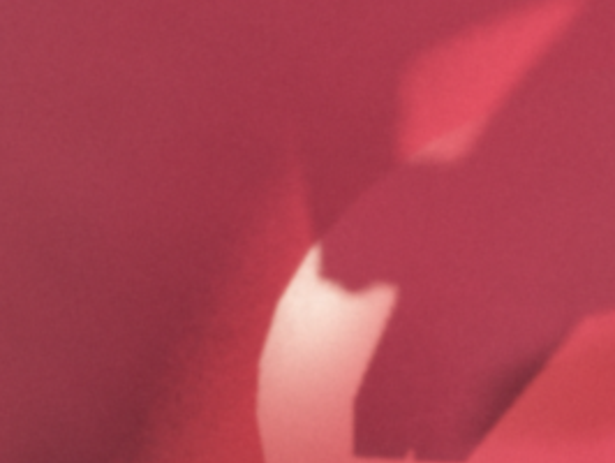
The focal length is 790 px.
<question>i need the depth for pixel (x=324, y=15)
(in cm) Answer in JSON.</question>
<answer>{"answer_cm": 7}</answer>
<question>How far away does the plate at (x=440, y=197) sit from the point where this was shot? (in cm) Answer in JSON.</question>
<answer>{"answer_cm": 9}</answer>
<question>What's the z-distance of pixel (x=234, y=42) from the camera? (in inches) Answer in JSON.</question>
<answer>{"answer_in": 3}</answer>
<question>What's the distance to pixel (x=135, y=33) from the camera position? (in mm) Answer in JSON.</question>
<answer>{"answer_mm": 75}</answer>
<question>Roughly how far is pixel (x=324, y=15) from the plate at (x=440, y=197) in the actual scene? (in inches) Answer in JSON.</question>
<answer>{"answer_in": 1}</answer>
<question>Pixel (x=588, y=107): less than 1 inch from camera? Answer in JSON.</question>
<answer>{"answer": false}</answer>
